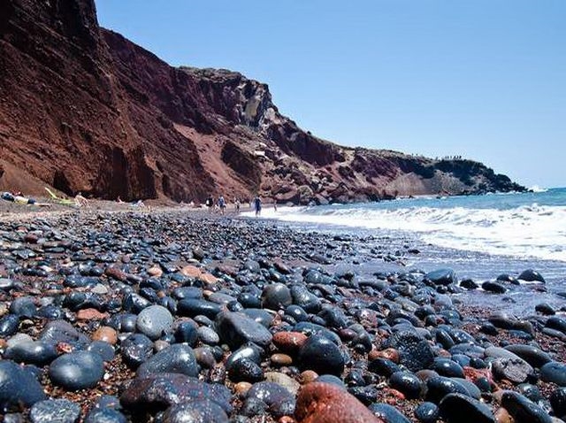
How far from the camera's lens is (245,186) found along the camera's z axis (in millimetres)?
67875

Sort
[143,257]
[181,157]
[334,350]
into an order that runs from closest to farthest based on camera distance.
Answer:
[334,350]
[143,257]
[181,157]

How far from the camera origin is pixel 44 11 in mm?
29906

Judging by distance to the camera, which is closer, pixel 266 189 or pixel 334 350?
pixel 334 350

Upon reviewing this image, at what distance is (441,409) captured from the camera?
279 centimetres

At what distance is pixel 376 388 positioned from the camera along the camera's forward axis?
10.2 ft

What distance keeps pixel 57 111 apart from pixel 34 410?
30.4 meters

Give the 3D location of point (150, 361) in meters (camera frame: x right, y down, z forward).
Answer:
(-0.90, 1.02, 2.80)

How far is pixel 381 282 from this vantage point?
7.53 metres

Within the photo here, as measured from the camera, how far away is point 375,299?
656 cm

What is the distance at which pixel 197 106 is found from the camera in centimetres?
7069

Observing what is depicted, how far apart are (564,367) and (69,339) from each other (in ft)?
14.0

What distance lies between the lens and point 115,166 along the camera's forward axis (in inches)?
1254

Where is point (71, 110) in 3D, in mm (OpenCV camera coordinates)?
(-15001, -7172, 29031)

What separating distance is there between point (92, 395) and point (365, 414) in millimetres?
1647

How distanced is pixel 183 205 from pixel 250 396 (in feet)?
137

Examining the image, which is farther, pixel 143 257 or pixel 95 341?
pixel 143 257

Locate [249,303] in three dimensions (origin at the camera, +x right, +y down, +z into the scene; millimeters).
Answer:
(-391, 1079, 4832)

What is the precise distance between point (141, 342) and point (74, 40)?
35399 mm

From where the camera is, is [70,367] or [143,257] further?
[143,257]

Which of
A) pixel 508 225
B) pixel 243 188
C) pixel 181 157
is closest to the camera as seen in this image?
pixel 508 225

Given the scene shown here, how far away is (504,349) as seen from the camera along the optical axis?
4.12 m

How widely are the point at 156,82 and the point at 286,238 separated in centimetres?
5681
